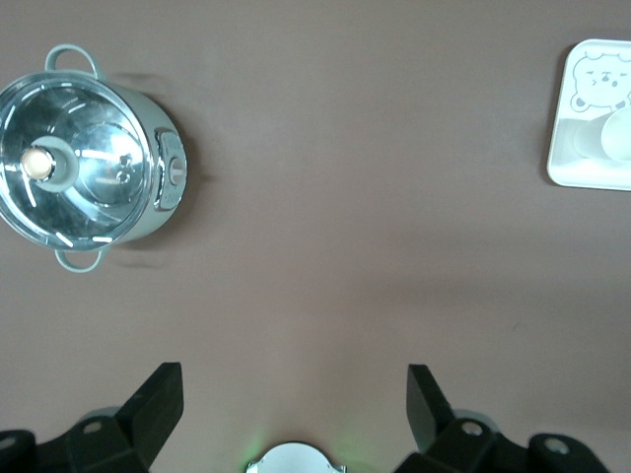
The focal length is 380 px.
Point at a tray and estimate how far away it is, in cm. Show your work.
Pixel: (582, 172)
Edges: (588, 39), (588, 187)
Span in the image = 187 - 39 = 148 px
Actual span: about 22.5 cm
Distance = focal length * actual span / span in the image = 380 * 22.5 / 148 = 57.8 cm
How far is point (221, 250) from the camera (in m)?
0.665
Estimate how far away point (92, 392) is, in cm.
72.3
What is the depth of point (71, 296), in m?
0.690
